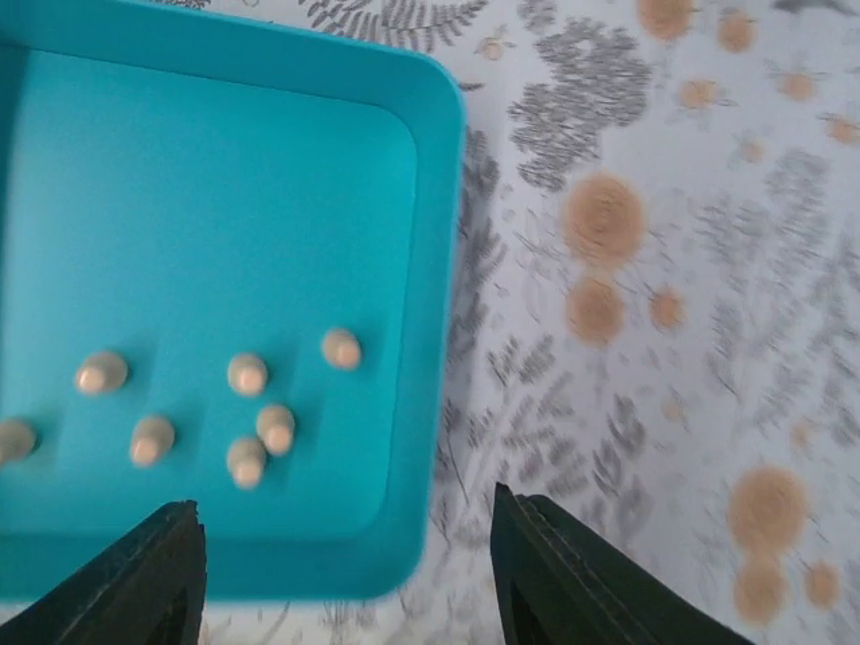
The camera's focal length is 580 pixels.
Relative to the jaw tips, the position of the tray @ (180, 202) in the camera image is higher.
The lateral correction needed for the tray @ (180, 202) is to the left.
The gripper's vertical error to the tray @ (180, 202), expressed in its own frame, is 1.9 cm up.
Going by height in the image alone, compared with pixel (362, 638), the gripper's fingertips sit higher.
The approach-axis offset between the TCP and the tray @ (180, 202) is 15.3 cm.
